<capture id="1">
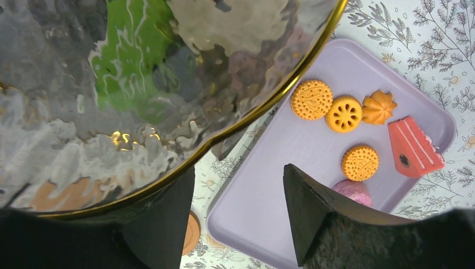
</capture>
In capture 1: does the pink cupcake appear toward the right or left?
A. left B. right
B
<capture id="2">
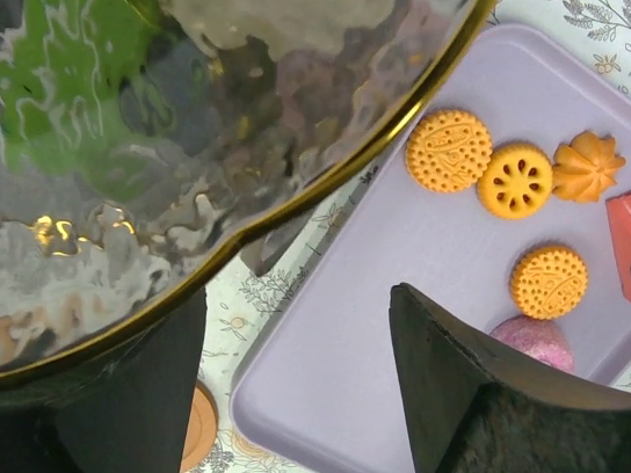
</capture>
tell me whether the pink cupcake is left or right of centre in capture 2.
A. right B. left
A
